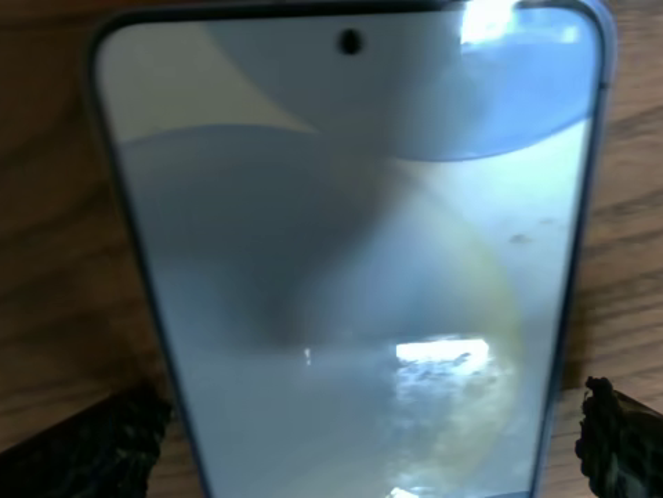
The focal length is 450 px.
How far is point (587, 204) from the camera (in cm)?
8.1
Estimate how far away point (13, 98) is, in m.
0.071
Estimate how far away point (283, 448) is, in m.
0.097
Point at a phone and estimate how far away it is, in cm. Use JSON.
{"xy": [351, 140], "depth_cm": 7.1}
